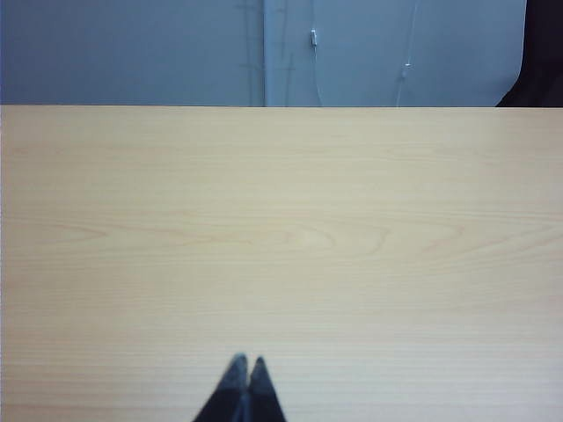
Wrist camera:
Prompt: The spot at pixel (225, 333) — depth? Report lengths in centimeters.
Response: It's roughly 28.5 centimeters from the lens.

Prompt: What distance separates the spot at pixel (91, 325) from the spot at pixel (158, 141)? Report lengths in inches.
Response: I get 13.6 inches.

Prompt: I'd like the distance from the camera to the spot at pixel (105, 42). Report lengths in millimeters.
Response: The camera is 1582 millimeters from the spot at pixel (105, 42).

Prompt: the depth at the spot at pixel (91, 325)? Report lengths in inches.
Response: It's roughly 11.5 inches from the lens.

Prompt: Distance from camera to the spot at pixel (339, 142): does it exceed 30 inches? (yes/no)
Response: no

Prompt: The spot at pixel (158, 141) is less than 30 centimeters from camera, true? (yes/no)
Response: no

